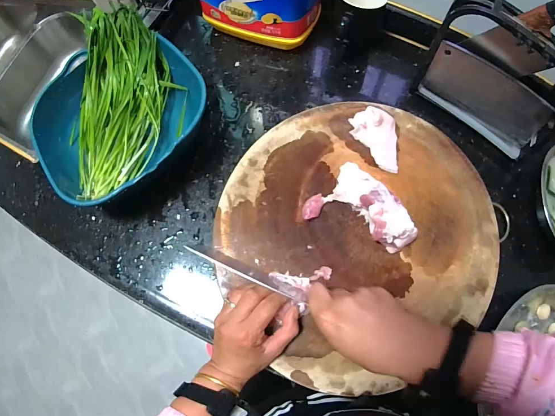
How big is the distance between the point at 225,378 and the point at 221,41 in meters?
0.520

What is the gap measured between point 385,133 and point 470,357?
1.004 ft

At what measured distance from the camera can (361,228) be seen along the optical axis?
0.426m

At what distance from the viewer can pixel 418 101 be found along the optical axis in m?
0.518

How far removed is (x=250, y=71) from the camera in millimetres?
533

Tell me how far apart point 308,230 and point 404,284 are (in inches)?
5.49

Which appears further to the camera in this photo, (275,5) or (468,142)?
(468,142)

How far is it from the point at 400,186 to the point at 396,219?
0.081m

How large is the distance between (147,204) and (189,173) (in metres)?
0.076

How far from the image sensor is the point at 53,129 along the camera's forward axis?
17.57 inches

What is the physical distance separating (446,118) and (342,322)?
0.391 m

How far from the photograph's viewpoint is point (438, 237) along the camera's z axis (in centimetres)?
42.0

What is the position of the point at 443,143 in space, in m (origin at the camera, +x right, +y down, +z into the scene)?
(0.240, -0.089, 0.454)

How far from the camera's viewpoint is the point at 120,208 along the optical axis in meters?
0.476

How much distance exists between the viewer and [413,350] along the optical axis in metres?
0.258

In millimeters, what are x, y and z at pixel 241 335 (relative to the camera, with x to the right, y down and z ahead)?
(-34, 129, 335)

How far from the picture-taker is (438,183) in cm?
43.9

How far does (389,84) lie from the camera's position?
1.727ft

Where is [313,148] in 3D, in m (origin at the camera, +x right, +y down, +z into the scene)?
(0.048, -0.078, 0.453)
